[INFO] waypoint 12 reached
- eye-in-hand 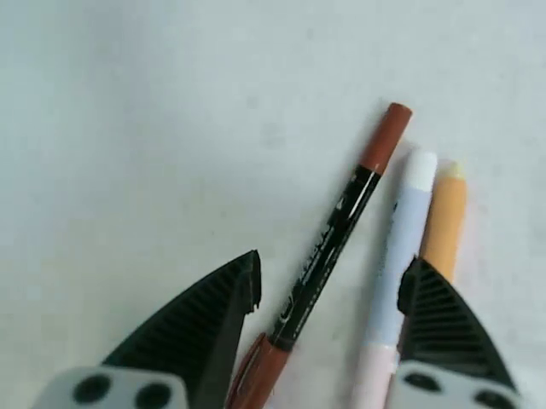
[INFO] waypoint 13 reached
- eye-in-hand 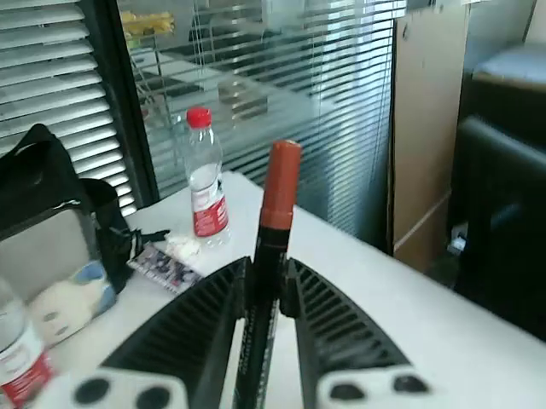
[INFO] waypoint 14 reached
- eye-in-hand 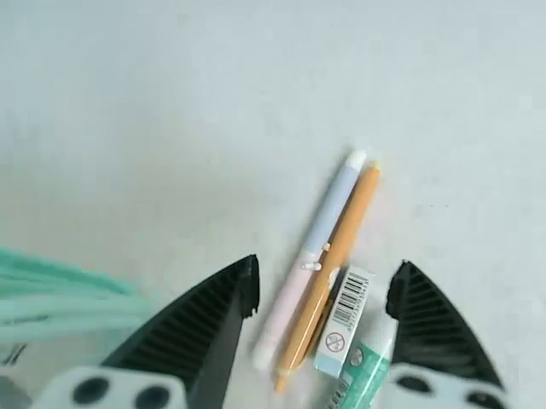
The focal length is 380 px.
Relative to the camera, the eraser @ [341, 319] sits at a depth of 21.7 cm.
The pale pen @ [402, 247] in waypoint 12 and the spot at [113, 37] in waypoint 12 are 16.2 cm apart.
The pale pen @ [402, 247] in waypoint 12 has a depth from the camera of 15.7 cm.
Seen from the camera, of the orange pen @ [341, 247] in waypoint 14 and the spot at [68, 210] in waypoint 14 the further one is the spot at [68, 210] in waypoint 14.
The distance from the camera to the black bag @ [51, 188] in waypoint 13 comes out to 41.3 cm.
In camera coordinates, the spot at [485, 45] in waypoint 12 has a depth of 15.1 cm.
